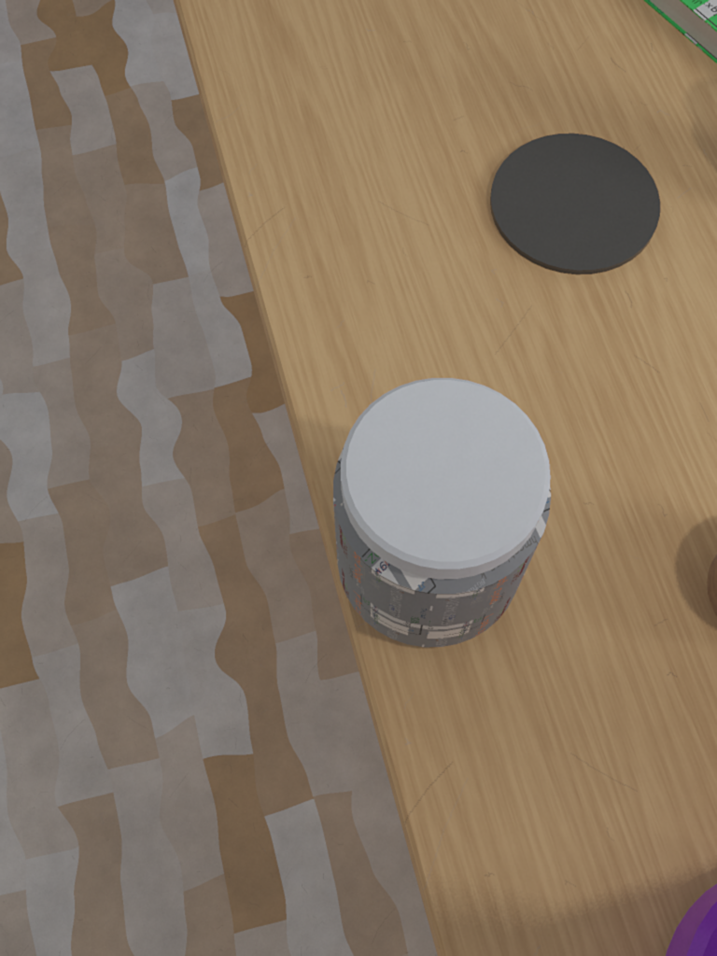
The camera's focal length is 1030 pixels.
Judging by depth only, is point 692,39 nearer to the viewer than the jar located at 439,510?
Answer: no
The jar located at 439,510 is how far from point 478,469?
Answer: 2.1 cm
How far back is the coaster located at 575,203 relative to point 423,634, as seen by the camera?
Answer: 11.2 cm
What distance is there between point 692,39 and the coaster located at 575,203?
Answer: 13.8 cm
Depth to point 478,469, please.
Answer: 36.2 cm
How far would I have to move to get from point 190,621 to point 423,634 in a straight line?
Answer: 75.1 cm
